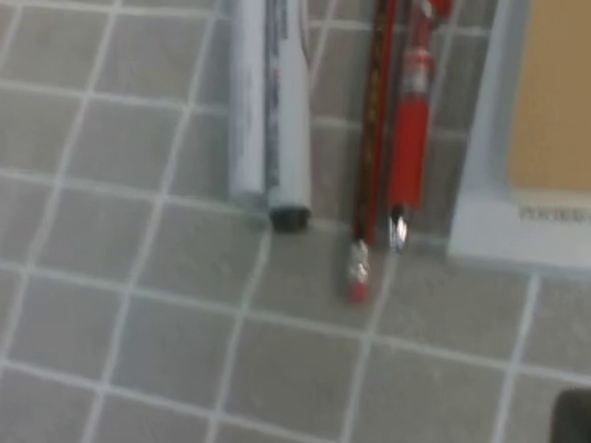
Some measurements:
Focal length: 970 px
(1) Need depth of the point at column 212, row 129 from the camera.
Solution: The distance between the lens and the point at column 212, row 129 is 38cm.
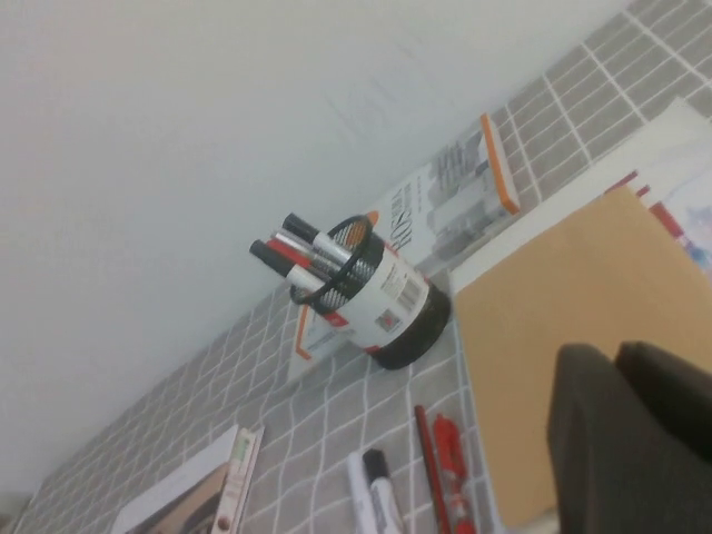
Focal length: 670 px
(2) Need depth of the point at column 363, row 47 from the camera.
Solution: The distance between the lens and the point at column 363, row 47 is 73cm.
